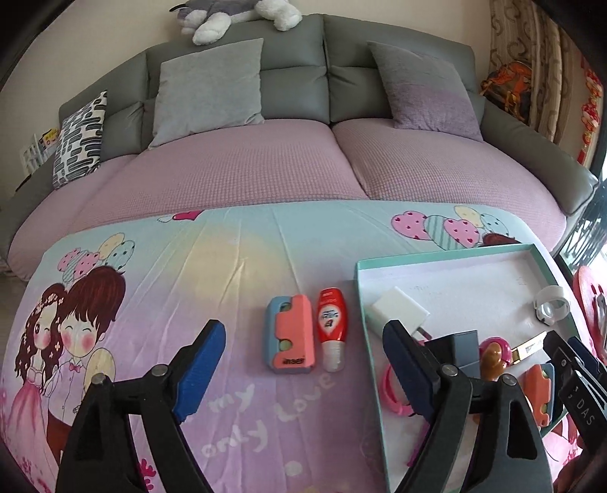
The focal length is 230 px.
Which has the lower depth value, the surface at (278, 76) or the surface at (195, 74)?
the surface at (195, 74)
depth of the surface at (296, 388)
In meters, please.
about 0.171 meters
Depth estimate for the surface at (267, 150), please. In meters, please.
about 0.475 meters
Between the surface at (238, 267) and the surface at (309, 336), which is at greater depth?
the surface at (238, 267)
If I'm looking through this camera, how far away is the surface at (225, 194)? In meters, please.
about 0.387 meters
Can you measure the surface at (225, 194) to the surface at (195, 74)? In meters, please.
about 0.577 meters
